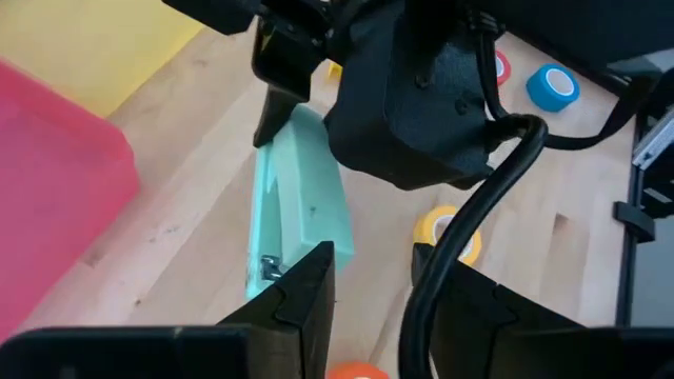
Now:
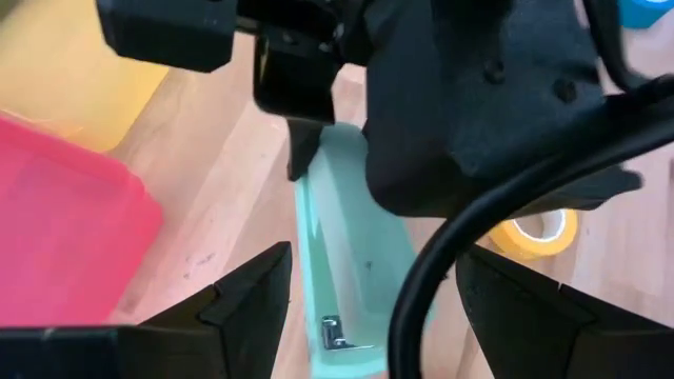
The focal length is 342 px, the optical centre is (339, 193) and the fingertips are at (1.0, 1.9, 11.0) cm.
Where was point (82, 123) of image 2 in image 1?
[80, 91]
